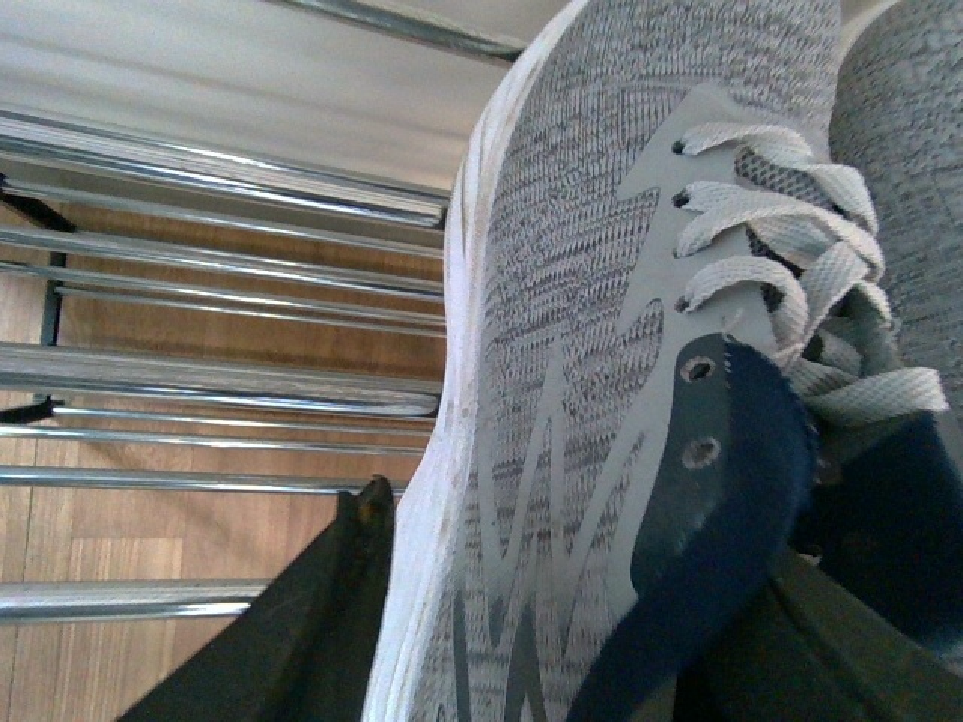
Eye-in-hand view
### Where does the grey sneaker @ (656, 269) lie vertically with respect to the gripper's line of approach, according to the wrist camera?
1.4 inches up.

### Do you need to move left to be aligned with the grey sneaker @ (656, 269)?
No.

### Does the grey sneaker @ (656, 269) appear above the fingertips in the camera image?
Yes.

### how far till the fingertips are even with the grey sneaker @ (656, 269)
0.6 inches.

